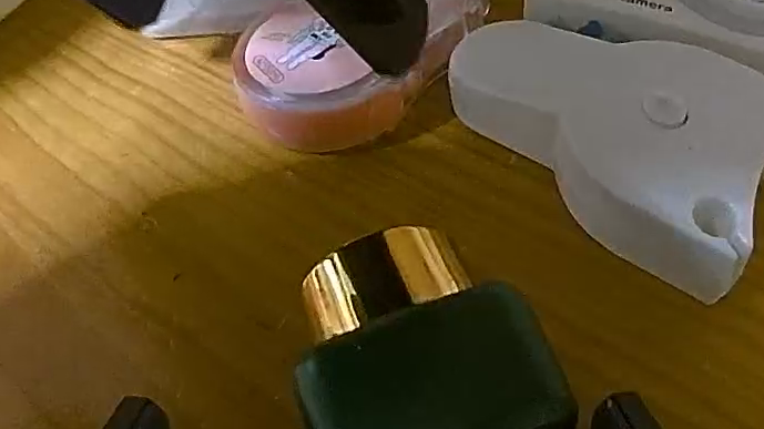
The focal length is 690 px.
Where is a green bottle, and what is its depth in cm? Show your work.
Position in the image: (437, 402)
Edge pixels: (306, 422), (536, 321)
Apparent size = sqrt((536 - 306)^2 + (422 - 321)^2) = 251 px
Real size: about 3.6 cm
Depth = focal length * real size / apparent size = 690 * 3.6 / 251 = 9.9 cm
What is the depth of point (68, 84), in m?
0.20
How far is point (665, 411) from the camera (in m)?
0.12
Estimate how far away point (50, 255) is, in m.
0.16
